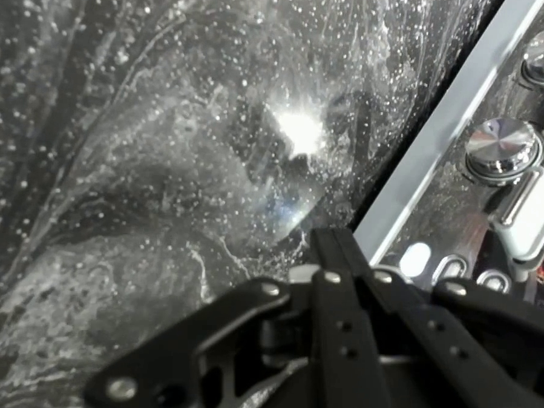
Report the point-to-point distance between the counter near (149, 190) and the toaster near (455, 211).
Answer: 146 mm
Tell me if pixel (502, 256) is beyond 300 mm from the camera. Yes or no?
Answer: no
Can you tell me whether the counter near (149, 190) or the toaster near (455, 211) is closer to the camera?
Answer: the counter
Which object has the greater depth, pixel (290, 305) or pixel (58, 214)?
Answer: pixel (58, 214)
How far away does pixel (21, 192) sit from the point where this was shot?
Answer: 137 mm
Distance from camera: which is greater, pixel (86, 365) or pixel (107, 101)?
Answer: pixel (86, 365)
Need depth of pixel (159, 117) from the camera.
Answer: 159 mm
